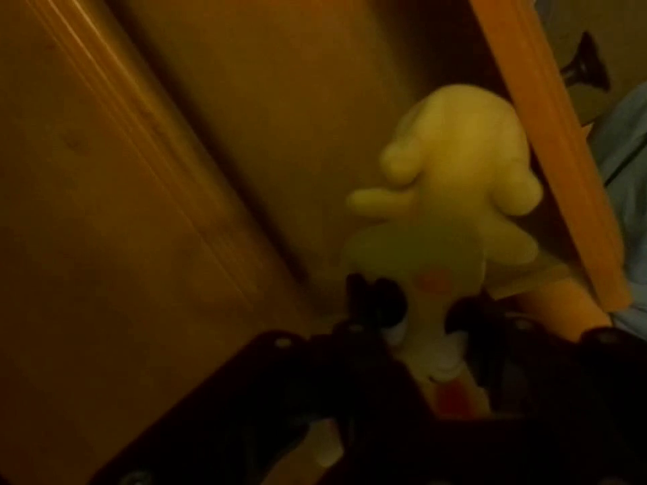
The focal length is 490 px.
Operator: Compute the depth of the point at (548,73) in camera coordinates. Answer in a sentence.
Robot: I'd say 19.0 cm.
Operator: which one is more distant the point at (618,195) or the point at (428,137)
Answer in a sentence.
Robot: My answer is the point at (618,195).
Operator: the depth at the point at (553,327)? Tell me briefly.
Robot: Close to 57.7 cm.
